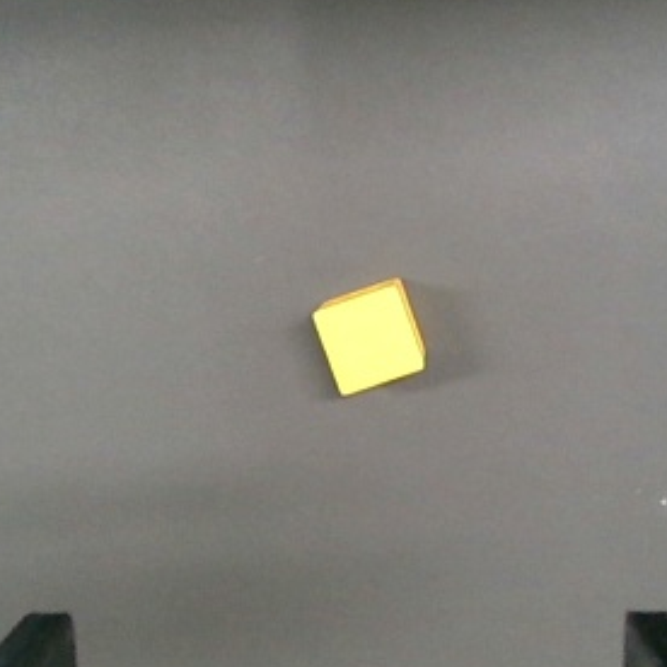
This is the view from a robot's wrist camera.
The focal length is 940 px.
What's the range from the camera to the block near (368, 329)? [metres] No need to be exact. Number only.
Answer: 0.52
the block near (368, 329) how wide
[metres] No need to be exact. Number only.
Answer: 0.05
